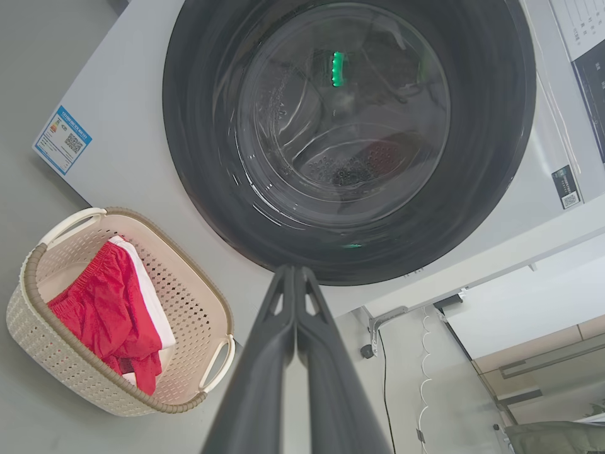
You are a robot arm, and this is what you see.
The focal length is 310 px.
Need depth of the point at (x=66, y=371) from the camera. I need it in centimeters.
~34.9 cm.
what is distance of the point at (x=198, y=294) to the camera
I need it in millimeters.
~498 mm.
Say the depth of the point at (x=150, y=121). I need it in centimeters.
~43.8 cm.
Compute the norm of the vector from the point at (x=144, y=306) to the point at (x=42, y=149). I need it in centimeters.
~32.3 cm.
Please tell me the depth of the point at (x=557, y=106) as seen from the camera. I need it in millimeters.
~352 mm.
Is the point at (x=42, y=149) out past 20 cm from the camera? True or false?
True.
